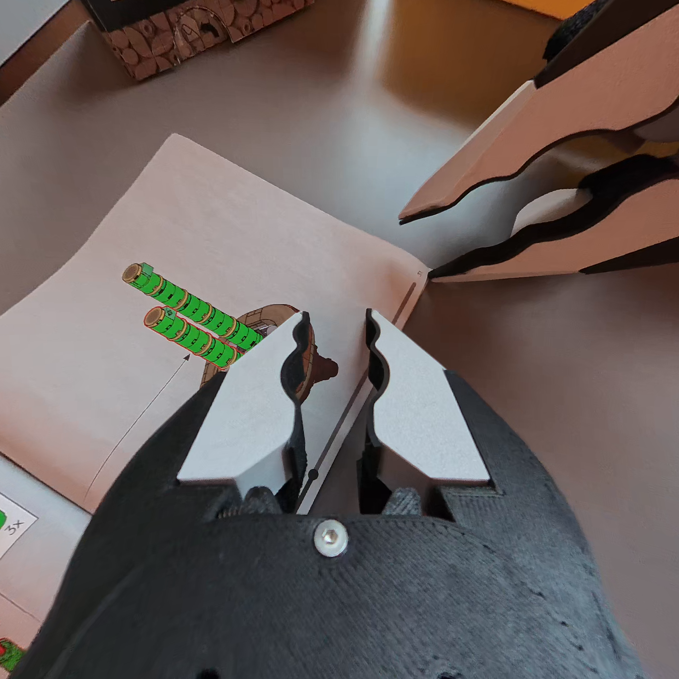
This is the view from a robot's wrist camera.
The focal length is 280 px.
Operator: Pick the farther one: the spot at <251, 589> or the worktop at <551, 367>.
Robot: The worktop at <551, 367>.
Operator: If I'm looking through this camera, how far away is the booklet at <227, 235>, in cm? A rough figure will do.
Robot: 16 cm.
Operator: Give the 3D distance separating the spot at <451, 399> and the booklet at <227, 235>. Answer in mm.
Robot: 147 mm.
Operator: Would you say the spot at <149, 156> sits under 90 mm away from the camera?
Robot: Nope.
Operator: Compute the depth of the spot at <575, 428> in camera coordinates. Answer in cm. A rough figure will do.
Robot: 15 cm.
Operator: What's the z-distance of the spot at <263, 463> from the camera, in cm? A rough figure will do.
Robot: 7 cm.
